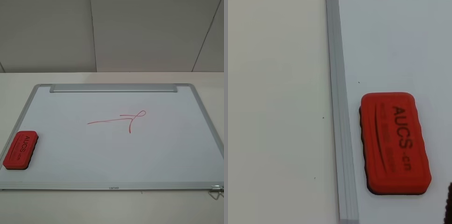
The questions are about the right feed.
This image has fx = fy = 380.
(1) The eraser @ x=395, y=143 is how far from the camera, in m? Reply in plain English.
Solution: From the viewpoint of this photo, the eraser @ x=395, y=143 is 0.358 m away.
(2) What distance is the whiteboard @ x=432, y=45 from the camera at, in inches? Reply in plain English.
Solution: From where the picture was taken, the whiteboard @ x=432, y=45 is about 18.7 in away.
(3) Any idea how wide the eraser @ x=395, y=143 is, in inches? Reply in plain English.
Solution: The eraser @ x=395, y=143 has a width of 2.2 in.
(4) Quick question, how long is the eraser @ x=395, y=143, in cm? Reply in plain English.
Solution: End to end, the eraser @ x=395, y=143 spans about 10.5 cm.
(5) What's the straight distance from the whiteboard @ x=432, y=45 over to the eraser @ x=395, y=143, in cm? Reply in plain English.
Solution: From the whiteboard @ x=432, y=45 to the eraser @ x=395, y=143 it is 17.6 cm.
